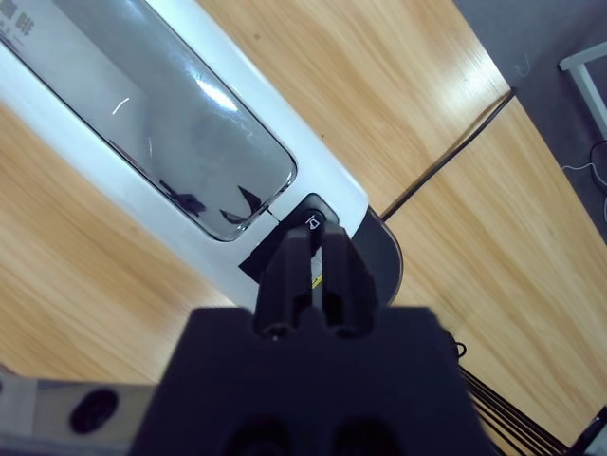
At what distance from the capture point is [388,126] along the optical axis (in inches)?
14.10

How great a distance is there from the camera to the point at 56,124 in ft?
0.362

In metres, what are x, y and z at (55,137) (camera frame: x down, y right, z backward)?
(-0.043, -0.105, -0.113)

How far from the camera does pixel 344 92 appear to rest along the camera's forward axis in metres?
0.342

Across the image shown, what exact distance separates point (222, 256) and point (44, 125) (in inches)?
3.50

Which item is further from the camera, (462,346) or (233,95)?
(462,346)

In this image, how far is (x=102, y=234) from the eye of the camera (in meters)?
0.305

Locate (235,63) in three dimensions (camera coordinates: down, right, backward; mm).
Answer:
(-76, -32, -120)

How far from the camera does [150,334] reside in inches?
12.89

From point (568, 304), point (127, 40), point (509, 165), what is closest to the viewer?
point (127, 40)

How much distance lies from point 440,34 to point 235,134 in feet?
1.249

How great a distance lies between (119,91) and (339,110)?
0.278 m

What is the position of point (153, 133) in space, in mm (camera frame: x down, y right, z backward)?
(-43, -63, -112)

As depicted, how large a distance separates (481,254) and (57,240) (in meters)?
0.532

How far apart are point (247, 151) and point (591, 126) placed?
192.7 centimetres

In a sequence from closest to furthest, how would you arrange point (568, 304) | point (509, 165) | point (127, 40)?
point (127, 40)
point (509, 165)
point (568, 304)

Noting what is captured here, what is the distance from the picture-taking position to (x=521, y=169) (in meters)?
0.408

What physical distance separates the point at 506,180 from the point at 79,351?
1.939 feet

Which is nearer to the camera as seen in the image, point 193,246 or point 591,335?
point 193,246

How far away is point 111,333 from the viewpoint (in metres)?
0.318

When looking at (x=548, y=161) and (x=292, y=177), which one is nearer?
(x=292, y=177)

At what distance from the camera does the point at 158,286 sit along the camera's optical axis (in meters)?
0.323

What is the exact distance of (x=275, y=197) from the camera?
0.122 m
